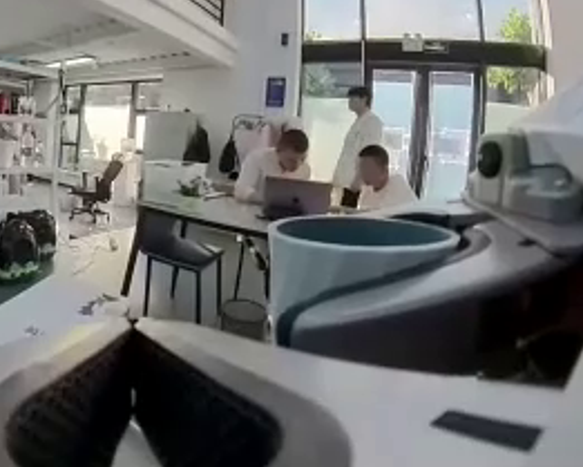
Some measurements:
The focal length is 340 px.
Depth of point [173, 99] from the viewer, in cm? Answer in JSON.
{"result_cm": 510.1}
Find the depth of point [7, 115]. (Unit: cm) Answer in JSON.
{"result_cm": 171.4}
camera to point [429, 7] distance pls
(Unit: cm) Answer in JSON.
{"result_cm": 437.8}
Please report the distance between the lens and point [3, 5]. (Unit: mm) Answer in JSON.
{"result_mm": 2080}
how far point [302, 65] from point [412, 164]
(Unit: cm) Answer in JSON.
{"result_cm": 206.0}
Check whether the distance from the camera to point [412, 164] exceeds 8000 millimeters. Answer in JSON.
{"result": false}
